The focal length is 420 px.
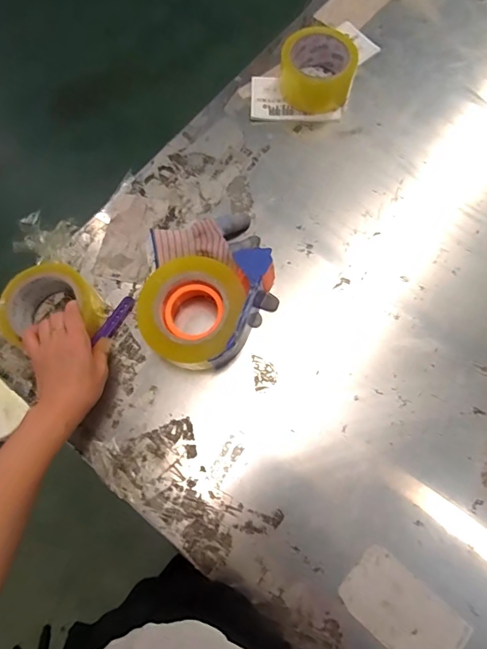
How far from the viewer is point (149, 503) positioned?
0.482m

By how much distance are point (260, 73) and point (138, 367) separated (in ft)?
1.549

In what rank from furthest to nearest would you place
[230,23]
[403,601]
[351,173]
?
[230,23]
[351,173]
[403,601]

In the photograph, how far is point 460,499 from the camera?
1.582 feet

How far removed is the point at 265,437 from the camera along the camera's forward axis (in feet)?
1.650

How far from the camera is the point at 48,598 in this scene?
3.934ft

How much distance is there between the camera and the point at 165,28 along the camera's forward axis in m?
1.652

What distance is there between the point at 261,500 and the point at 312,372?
162 mm

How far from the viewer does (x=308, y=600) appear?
45.1cm

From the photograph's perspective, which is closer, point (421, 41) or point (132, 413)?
point (132, 413)

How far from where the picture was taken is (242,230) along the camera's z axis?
0.574 metres

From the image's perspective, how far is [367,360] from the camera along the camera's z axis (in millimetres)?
525

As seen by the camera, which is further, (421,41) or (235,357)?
(421,41)

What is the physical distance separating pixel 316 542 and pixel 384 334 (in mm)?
256

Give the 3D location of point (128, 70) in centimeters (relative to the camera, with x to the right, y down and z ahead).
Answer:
(-45.3, -100.0, 167.2)

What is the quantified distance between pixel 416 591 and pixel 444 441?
162 millimetres

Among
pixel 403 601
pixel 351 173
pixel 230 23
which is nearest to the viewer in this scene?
pixel 403 601

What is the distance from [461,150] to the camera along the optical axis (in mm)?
599

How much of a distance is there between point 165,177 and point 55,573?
119.6 cm

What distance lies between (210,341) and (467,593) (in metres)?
0.385

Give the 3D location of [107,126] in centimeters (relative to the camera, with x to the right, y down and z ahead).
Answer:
(-54.7, -79.3, 170.1)

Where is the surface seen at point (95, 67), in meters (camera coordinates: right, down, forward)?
(-0.576, -1.005, 1.657)

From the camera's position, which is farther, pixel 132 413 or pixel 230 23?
pixel 230 23
